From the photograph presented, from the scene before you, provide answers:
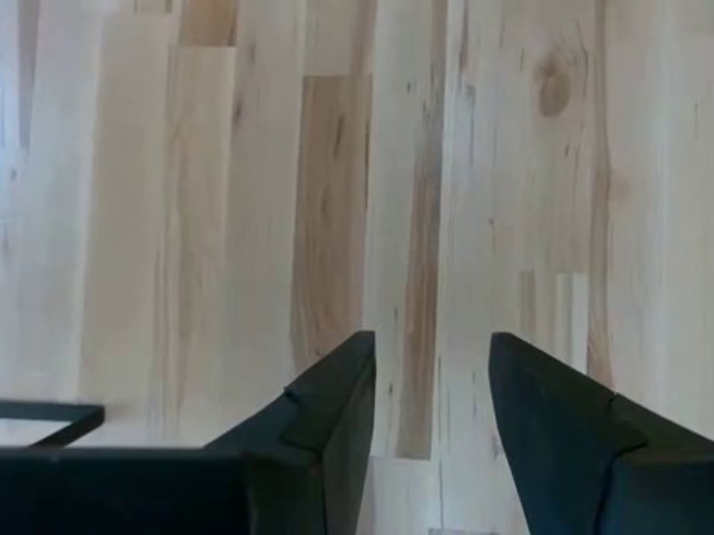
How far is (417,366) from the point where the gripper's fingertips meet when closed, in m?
0.182

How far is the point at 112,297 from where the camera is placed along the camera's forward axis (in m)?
0.318

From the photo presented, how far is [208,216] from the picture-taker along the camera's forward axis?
0.311 metres

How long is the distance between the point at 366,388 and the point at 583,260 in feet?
0.759

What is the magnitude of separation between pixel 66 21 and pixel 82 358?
0.222 metres

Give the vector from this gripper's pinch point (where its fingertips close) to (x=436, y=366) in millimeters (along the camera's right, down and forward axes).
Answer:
(28, 39, 175)

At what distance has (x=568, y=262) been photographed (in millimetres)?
275

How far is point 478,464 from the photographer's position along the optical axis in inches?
10.88

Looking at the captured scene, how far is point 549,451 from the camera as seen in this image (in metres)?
0.074

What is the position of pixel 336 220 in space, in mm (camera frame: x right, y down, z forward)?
(-12, -29, 298)

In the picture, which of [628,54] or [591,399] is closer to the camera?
[591,399]

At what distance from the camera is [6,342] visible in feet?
1.071

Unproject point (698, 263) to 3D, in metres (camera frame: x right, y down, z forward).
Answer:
(0.199, -0.002, 0.262)

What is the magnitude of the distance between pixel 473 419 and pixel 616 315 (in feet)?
0.340

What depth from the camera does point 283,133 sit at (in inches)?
12.06

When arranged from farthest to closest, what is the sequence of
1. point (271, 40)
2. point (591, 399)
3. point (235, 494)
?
point (271, 40) → point (591, 399) → point (235, 494)

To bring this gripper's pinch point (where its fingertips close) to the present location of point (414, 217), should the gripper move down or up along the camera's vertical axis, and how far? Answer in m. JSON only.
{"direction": "up", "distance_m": 0.050}

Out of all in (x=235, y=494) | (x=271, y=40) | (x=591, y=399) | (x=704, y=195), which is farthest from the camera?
(x=271, y=40)

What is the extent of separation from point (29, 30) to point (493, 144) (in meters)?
0.314

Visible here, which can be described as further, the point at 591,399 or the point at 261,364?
the point at 261,364

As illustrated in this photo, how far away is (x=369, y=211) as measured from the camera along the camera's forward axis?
0.968ft

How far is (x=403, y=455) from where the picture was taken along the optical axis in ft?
0.929

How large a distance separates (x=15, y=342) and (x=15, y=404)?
40mm

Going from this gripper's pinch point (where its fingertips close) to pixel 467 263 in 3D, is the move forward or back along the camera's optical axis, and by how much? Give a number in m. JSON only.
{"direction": "forward", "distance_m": 0.176}

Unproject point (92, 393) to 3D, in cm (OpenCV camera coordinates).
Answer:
(-16.5, 7.9, 31.6)

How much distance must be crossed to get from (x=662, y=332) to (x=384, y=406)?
0.553 ft

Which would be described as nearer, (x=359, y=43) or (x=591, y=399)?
(x=591, y=399)
